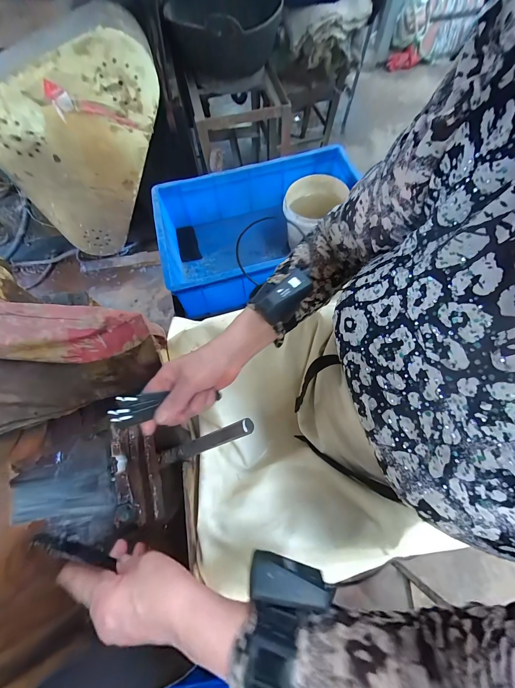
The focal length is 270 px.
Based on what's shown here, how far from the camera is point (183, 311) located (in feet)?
2.186

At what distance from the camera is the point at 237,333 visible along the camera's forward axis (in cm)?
33.2

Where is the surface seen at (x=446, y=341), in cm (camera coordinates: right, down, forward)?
(13.2, -0.2, 19.1)

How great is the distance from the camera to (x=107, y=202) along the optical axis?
1.137 m

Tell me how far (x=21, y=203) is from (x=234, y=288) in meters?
1.483

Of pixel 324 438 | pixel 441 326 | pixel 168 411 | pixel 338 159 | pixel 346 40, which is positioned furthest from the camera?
pixel 346 40

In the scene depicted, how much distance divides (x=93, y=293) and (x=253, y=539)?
155.8 cm

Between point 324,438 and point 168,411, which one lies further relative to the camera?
point 324,438

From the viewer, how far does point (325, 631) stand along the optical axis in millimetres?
227

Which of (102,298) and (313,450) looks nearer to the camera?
(313,450)

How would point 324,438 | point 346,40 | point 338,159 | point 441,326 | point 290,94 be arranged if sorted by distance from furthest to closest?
point 290,94
point 346,40
point 338,159
point 324,438
point 441,326

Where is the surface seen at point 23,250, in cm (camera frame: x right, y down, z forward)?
(-139.8, -55.9, 163.7)

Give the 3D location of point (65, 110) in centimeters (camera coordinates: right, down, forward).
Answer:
(-60.0, -73.0, 85.7)

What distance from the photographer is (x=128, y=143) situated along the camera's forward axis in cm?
97.5

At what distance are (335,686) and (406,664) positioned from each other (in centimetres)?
5.4

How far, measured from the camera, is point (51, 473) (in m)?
0.426

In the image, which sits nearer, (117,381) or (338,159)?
(117,381)

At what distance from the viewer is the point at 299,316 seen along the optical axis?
0.363 meters

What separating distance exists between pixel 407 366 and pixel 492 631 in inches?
7.22

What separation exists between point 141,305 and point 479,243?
5.138 feet

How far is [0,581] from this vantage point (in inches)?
12.71

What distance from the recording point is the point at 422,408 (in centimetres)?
20.2

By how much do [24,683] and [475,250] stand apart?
62.1 centimetres
